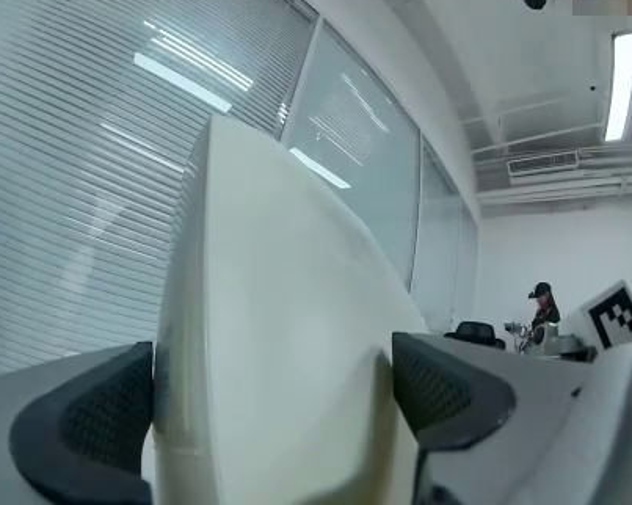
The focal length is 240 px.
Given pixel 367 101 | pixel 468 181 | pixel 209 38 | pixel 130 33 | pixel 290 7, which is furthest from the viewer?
pixel 468 181

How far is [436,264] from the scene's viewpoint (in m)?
1.69

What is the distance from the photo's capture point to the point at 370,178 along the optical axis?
1078 millimetres

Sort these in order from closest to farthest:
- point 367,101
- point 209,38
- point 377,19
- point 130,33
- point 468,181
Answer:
point 130,33 → point 209,38 → point 367,101 → point 377,19 → point 468,181

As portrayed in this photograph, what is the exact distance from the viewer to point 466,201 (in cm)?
238.4

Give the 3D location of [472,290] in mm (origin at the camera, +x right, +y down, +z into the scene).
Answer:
(1855, 487, 2645)

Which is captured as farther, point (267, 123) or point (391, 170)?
point (391, 170)

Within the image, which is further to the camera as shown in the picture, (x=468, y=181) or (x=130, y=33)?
(x=468, y=181)

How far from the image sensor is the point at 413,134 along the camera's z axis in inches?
57.38

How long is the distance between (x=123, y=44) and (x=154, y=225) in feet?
1.70

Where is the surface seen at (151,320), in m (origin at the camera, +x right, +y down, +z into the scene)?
(-0.394, 0.182, 0.491)

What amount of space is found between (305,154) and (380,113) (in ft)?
2.26

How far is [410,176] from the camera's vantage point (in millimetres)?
1379

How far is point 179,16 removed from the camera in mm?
434

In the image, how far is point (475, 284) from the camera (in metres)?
2.79

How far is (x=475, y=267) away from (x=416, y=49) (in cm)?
250.4

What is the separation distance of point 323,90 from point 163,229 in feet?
2.77

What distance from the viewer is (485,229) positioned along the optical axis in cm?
290.8

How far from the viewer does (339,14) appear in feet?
3.08

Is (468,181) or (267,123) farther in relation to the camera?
(468,181)

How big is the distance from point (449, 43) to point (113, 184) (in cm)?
265.0

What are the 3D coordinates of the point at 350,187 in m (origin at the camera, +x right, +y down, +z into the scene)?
(0.149, -0.269, 0.970)

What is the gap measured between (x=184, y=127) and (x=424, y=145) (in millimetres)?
1621
